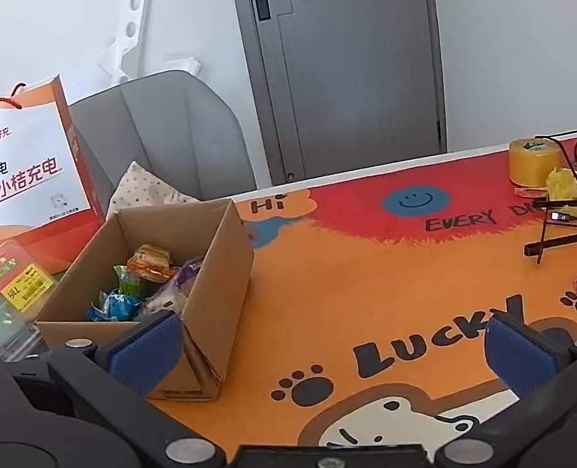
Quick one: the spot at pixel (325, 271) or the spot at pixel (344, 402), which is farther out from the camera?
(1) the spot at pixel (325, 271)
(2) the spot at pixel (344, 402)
(1)
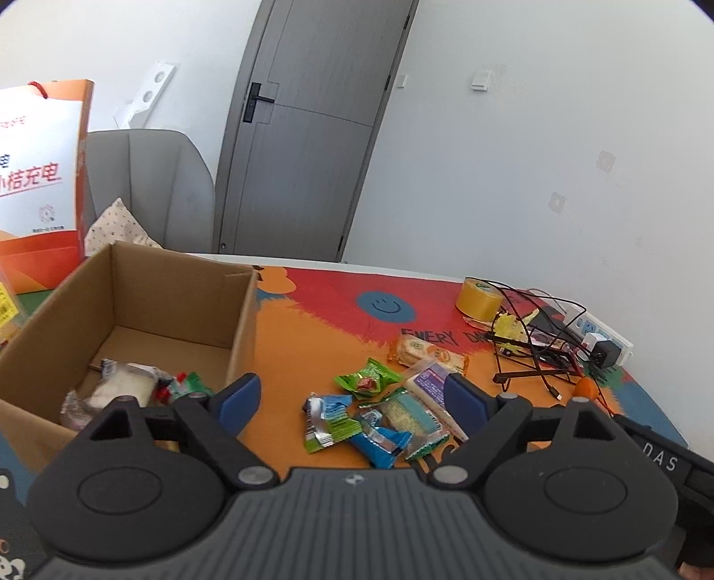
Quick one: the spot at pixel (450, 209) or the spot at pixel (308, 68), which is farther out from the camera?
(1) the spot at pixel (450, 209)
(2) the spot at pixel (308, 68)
(2)
